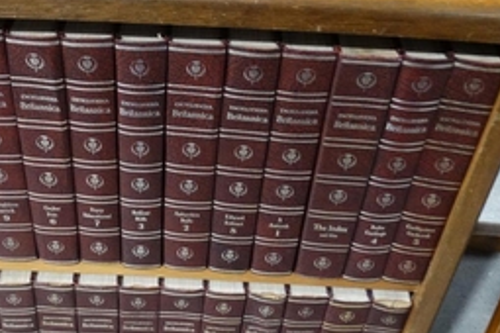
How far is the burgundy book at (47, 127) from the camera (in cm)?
73.6
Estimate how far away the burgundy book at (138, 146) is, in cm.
73.0
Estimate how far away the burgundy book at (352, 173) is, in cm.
72.6
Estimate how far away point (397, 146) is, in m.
0.721
